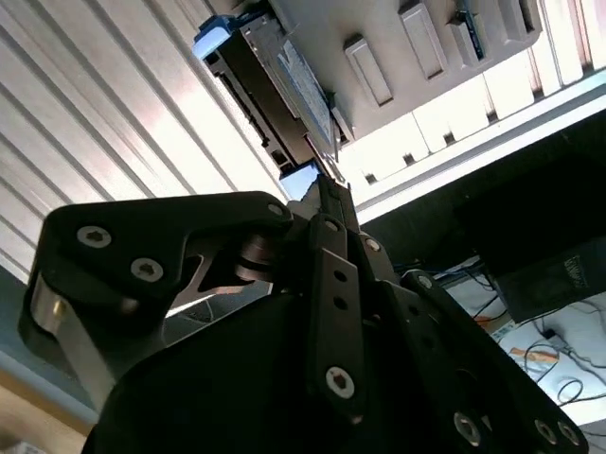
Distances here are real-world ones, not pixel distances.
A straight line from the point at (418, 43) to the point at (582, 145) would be 116 centimetres long.
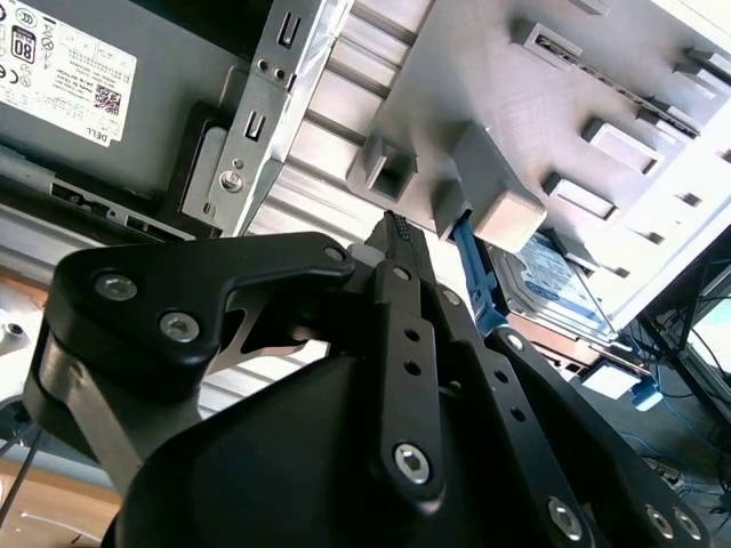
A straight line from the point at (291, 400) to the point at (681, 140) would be 35 centimetres long.
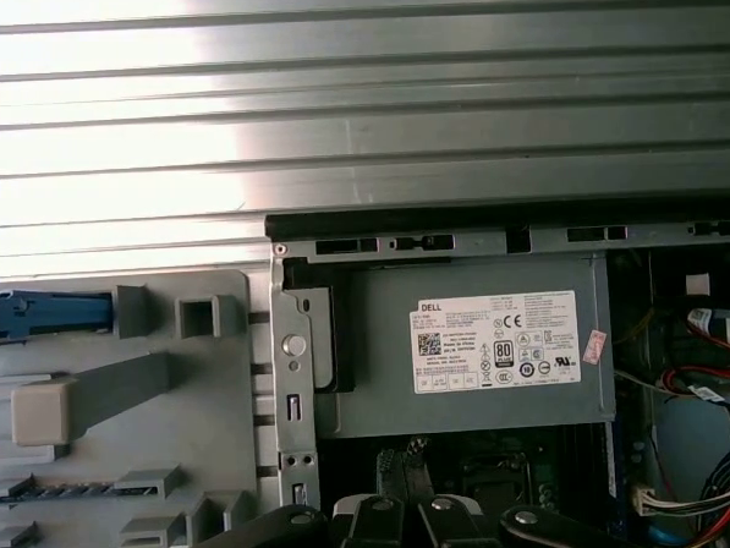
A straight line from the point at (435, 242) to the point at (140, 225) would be 27 centimetres long.
